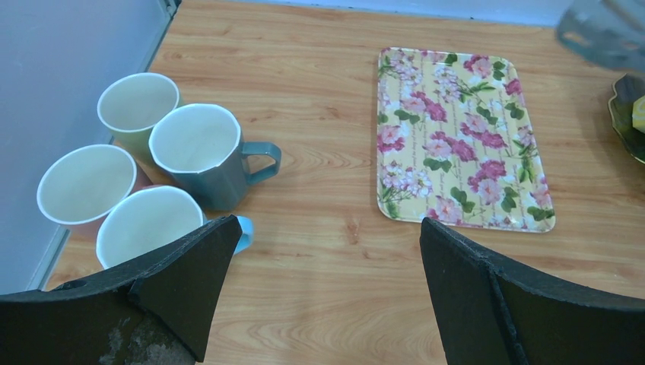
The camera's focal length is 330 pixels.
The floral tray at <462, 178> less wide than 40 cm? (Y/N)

Y

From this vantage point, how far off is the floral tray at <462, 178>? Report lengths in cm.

42.1

